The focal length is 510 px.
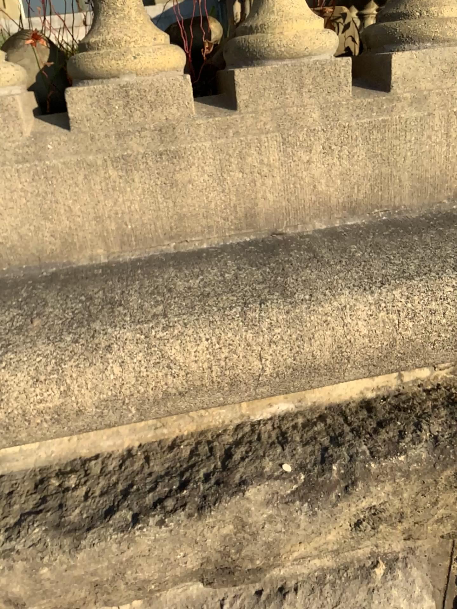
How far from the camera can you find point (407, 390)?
0.89 m

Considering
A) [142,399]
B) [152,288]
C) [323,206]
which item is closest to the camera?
[142,399]

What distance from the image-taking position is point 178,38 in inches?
38.9

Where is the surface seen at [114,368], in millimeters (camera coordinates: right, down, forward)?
(-143, 89, 644)

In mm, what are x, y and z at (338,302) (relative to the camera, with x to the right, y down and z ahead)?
(149, 6, 688)

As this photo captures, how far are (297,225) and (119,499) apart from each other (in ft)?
1.70

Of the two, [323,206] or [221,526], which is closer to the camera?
[221,526]

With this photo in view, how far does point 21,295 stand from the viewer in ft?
2.49

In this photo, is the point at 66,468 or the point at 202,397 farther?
the point at 66,468

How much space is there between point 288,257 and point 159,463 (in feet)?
1.24

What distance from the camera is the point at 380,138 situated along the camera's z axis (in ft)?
2.74

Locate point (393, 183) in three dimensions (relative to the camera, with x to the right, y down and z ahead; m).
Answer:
(0.28, -0.20, 0.87)

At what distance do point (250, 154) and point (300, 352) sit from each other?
33 centimetres

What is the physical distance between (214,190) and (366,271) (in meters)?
0.27

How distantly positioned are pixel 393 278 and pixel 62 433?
1.62 feet

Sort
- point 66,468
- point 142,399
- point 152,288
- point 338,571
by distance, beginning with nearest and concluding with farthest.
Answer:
1. point 142,399
2. point 152,288
3. point 66,468
4. point 338,571

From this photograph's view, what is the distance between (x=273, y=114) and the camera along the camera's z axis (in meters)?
0.81

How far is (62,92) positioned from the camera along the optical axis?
2.98ft

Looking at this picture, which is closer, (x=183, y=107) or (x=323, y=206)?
(x=183, y=107)

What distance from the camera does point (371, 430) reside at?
0.81 m

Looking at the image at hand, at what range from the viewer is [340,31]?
1065mm

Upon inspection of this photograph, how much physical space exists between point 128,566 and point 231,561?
0.18 meters

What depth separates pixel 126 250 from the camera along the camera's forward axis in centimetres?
84
